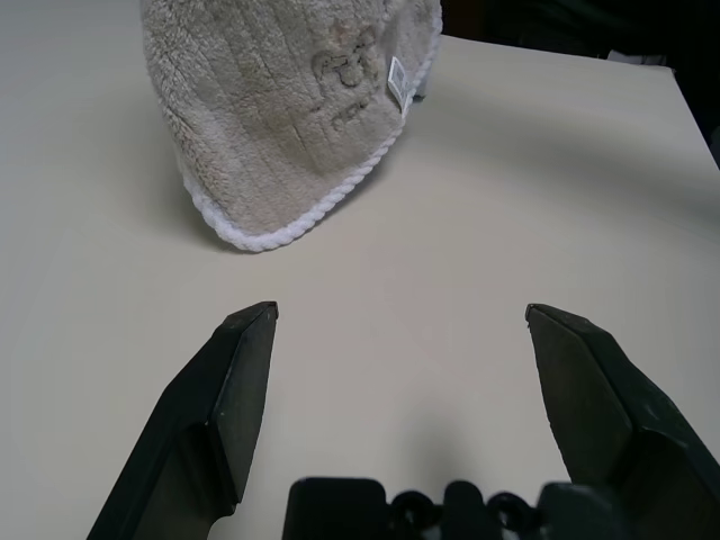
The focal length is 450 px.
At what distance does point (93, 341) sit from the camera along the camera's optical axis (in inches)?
7.60

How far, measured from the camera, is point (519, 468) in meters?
0.165

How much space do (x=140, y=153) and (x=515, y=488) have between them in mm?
329

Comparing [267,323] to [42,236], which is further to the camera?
[42,236]

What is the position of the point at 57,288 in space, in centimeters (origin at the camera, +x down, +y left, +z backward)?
(0.7, 15.1, -21.9)

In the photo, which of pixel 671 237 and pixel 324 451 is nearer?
pixel 324 451

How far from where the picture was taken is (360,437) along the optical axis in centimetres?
16.9

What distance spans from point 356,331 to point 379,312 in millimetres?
18

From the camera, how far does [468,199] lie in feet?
1.031

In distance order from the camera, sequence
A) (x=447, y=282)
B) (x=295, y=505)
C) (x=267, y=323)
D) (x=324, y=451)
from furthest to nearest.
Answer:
(x=447, y=282), (x=324, y=451), (x=267, y=323), (x=295, y=505)

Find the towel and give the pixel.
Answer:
(287, 113)

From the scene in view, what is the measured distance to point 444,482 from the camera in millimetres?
159

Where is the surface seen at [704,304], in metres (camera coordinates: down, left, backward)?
(0.017, -0.193, -0.246)

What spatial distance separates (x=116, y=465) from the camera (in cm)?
15.2

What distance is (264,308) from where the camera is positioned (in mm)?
109

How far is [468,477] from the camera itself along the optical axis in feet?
0.525

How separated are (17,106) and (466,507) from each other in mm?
489
